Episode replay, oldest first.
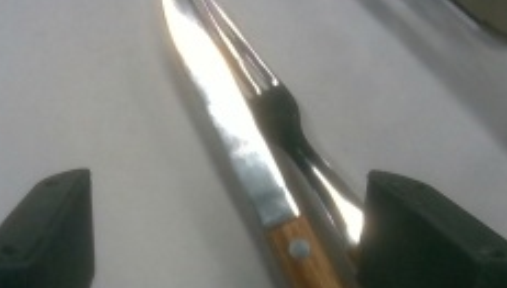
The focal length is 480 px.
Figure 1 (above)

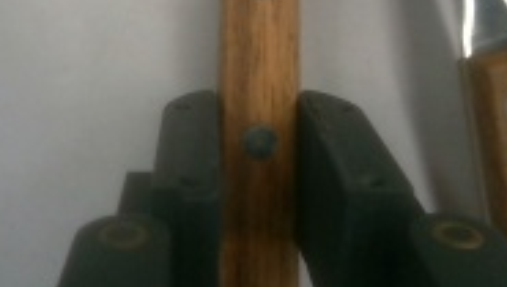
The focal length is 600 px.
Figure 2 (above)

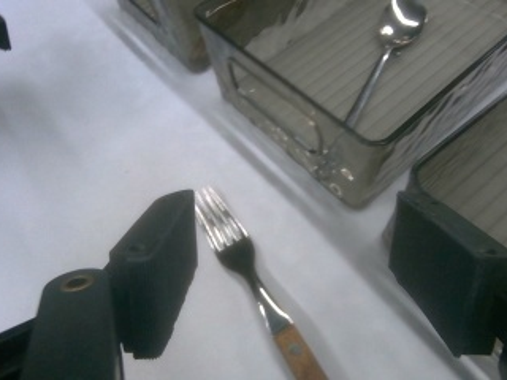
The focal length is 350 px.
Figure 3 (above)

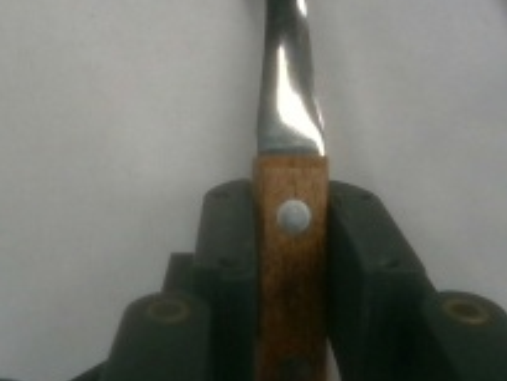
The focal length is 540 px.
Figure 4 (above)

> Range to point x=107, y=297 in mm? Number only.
111
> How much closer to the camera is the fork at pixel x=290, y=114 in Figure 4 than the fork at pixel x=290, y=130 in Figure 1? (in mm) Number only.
73
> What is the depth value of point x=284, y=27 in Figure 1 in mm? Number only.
190
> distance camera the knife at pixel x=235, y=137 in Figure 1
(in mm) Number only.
158
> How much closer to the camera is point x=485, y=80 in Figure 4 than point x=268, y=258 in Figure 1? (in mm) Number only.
35
